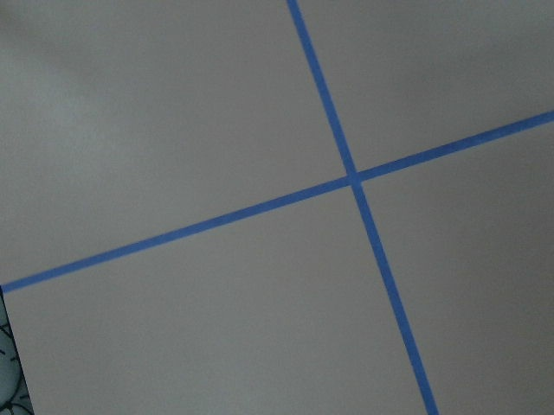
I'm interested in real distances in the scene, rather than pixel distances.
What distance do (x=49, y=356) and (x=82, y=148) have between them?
0.742ft

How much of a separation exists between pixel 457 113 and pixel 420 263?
0.478 feet

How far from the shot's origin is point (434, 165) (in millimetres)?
381

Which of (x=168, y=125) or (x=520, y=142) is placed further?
(x=168, y=125)

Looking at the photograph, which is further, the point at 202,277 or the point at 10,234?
the point at 10,234

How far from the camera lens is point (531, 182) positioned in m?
0.369

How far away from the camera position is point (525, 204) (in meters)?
0.369

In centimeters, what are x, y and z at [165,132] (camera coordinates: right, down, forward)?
(-11.5, -8.0, 41.7)

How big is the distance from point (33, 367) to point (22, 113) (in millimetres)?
277

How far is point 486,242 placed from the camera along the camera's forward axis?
373 millimetres

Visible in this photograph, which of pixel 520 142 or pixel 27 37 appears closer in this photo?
pixel 520 142

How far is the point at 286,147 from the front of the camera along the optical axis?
0.400 meters

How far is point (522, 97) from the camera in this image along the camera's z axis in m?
0.372

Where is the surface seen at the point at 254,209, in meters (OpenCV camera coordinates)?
(-0.022, 0.000, 0.403)

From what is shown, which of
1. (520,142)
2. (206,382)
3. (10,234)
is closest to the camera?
(520,142)

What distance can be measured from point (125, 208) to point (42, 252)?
106 mm

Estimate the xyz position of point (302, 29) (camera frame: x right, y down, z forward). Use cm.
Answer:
(2.5, -17.9, 40.1)

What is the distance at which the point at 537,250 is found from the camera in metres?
0.367

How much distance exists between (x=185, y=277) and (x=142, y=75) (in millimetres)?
216

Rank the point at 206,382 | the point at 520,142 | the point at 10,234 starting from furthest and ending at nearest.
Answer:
the point at 10,234, the point at 206,382, the point at 520,142

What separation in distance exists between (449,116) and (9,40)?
1.568 feet

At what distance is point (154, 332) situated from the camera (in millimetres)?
414

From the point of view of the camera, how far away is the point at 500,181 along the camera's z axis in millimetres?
372
